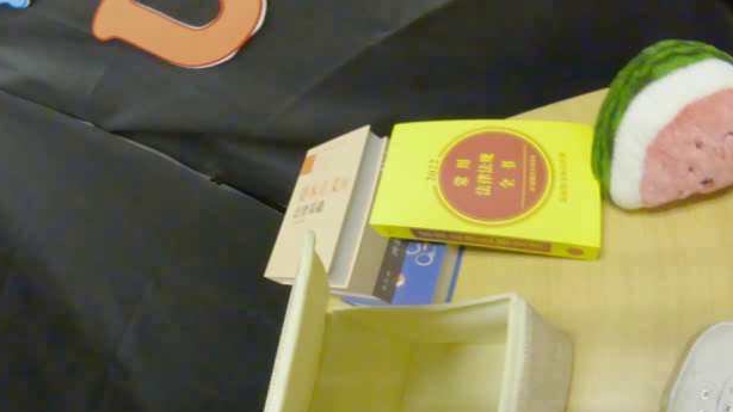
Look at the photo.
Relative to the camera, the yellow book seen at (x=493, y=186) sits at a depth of 43.6 cm.
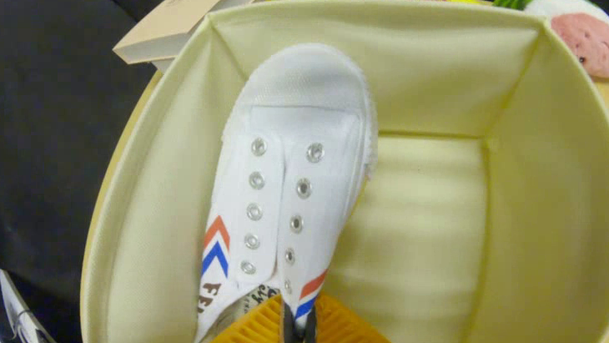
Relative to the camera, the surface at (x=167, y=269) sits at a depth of 11.5 cm.
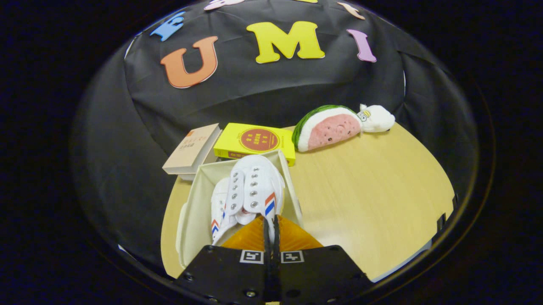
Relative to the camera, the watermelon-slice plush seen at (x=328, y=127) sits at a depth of 42.6 cm.
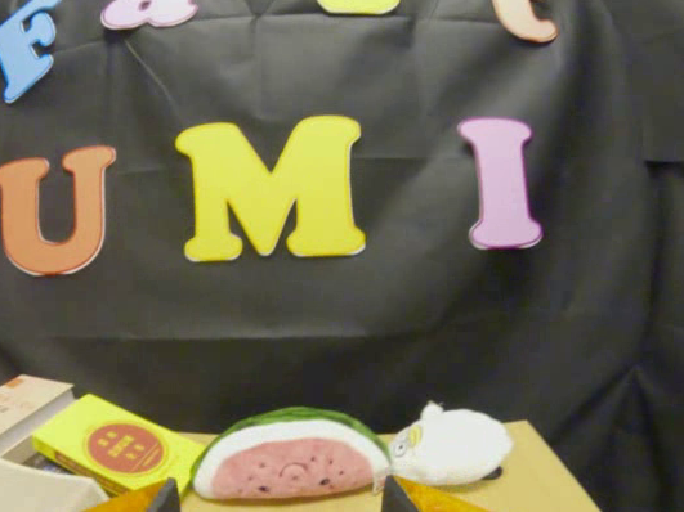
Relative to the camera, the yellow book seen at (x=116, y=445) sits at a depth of 52.0 cm.
